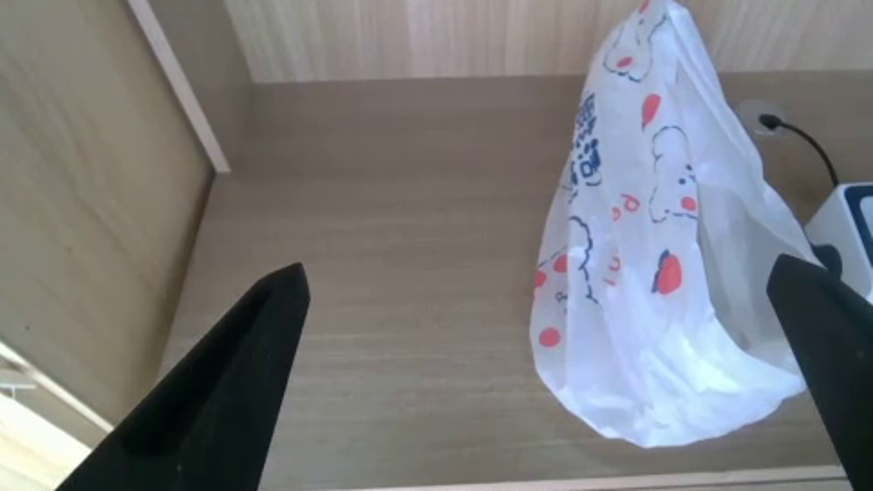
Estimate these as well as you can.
the bag located at (664,358) est. width: 214 mm.
